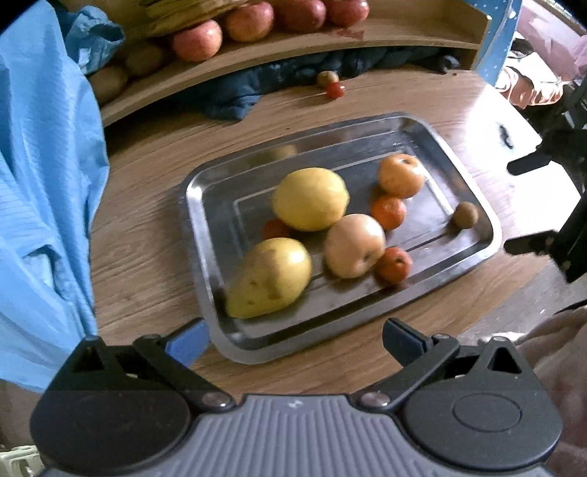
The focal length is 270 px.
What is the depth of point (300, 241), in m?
0.240
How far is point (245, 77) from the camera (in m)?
0.286
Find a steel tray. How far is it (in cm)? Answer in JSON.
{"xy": [225, 201], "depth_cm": 26.5}
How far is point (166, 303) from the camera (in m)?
0.229
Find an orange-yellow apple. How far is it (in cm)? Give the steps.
Location: (355, 240)
Endpoints: (329, 268), (376, 221)
Size in pixels = √((376 - 329)² + (268 - 221)²) = 66 px
Actual size ≈ 5.3 cm
Depth = focal length · actual size / size in pixels = 270 · 5.3 / 66 = 21.7 cm
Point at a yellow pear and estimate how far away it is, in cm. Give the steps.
Location: (274, 274)
Endpoints: (251, 317), (292, 239)
Size in pixels = √((292 - 251)² + (317 - 239)²) = 88 px
Actual size ≈ 6.6 cm
Depth = focal length · actual size / size in pixels = 270 · 6.6 / 88 = 20.2 cm
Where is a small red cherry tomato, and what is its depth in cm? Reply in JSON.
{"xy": [335, 90], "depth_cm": 30.7}
